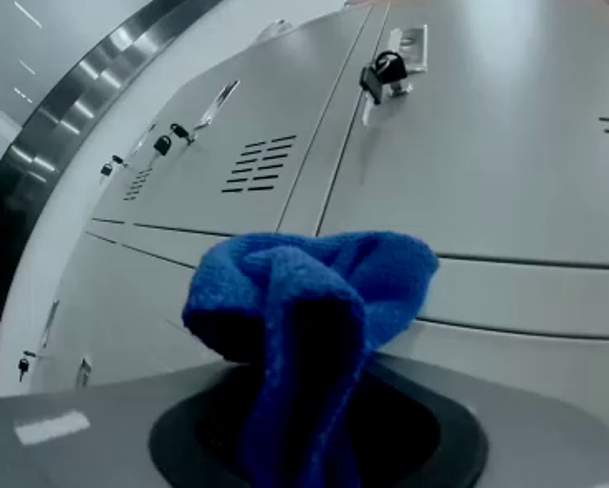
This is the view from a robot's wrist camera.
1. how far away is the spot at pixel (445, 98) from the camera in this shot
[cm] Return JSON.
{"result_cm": 14.8}
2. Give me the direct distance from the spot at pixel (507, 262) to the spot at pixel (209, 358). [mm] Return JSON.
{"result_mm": 179}
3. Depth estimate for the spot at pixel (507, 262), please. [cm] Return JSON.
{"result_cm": 9.4}
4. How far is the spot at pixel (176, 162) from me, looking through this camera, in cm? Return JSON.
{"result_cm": 32.7}
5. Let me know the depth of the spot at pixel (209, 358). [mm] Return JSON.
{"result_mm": 156}
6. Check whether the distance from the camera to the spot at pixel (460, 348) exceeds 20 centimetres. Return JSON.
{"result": false}
